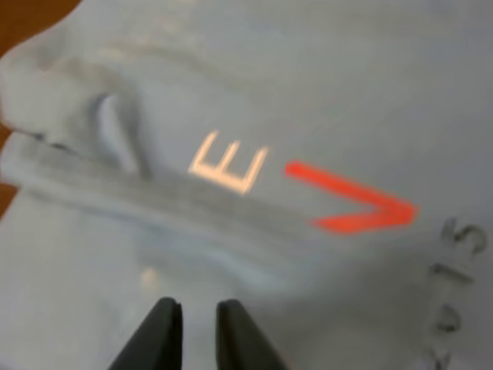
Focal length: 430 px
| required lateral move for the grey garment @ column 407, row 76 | right |
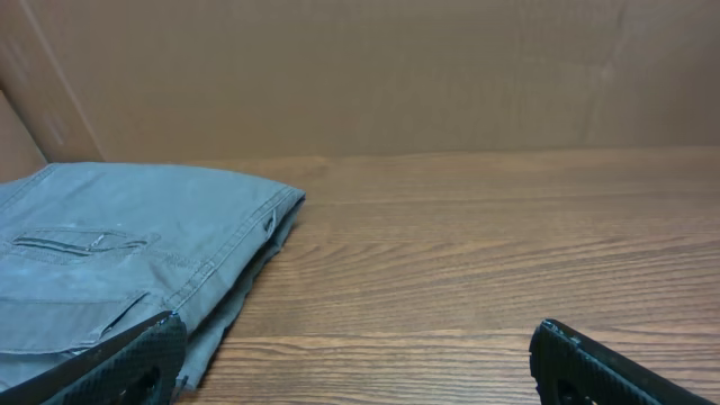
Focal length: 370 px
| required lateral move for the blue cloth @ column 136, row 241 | left |
